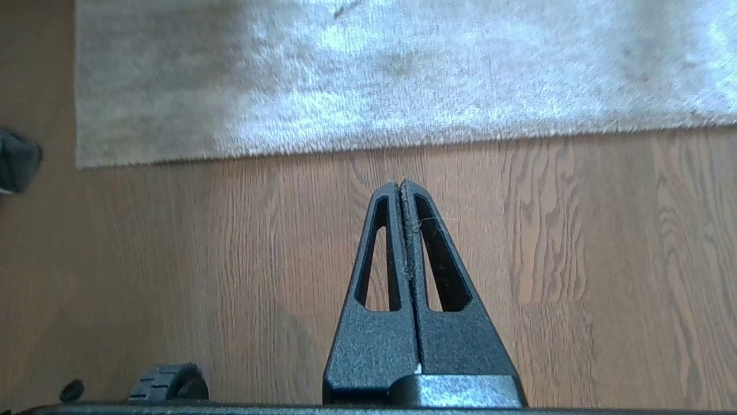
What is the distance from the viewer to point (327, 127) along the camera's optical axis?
2.035ft

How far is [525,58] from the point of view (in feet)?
2.023

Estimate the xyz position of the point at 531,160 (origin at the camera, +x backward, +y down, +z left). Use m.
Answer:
(-0.607, -0.082, -0.266)

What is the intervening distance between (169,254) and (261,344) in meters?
0.218

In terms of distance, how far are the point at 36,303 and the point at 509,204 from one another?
81.1 cm

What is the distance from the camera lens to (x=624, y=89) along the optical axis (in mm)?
607

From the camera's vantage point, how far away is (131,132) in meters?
0.633

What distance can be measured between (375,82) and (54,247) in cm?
61.8

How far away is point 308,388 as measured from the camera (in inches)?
23.34

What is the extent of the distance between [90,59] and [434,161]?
0.626 metres

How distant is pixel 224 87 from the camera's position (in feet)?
2.077

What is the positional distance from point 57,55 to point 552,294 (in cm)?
94.2

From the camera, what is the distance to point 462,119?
24.08 inches

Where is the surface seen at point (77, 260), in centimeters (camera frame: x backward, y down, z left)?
(-63.2, 8.6, 50.0)

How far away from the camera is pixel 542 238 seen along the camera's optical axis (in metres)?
0.595

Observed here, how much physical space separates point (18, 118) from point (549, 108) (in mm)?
917

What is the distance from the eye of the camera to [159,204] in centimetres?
63.4

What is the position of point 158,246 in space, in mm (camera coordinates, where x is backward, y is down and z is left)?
(-628, 61, 359)
